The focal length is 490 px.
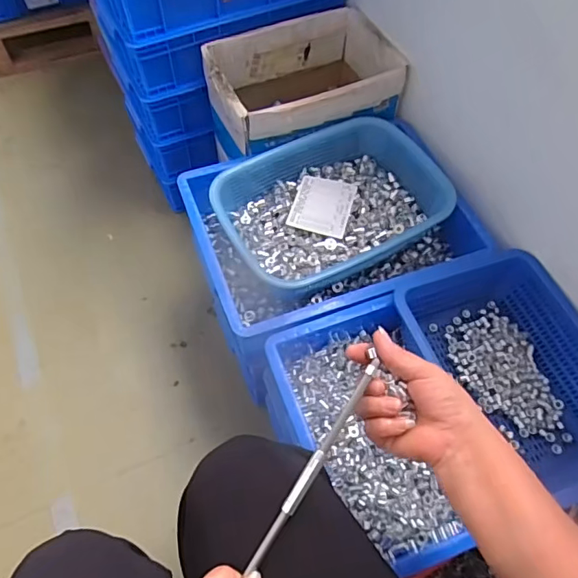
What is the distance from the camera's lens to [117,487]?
835mm

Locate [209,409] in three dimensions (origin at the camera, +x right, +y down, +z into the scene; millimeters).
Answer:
(-148, 223, 915)

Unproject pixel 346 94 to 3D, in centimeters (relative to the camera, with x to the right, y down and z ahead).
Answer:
(9.1, -31.0, 78.5)

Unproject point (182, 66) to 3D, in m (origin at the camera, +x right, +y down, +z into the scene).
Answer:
(-0.186, -0.388, 0.859)

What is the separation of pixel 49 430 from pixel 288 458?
1.919 feet

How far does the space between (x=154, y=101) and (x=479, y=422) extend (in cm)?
77.3

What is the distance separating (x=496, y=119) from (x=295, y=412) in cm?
49.6

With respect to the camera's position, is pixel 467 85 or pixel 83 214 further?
pixel 83 214

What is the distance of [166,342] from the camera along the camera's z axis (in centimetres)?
98.8

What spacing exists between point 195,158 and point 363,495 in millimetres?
748

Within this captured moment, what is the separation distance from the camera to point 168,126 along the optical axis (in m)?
0.94

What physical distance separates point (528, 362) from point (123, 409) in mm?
691

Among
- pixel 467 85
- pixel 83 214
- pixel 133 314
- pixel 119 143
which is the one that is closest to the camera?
pixel 467 85

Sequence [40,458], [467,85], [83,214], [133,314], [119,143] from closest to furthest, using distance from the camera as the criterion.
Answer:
[467,85] < [40,458] < [133,314] < [83,214] < [119,143]

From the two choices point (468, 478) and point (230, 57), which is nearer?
point (468, 478)

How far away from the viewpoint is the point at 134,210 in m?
1.15

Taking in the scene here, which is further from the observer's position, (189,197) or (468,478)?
(189,197)

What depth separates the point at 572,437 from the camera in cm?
66.5

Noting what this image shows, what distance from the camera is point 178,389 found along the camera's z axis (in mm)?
937

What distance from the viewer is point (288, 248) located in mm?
750

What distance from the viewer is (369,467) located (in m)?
0.63

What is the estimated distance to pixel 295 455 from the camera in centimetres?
48.5

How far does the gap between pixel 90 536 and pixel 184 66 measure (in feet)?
2.44
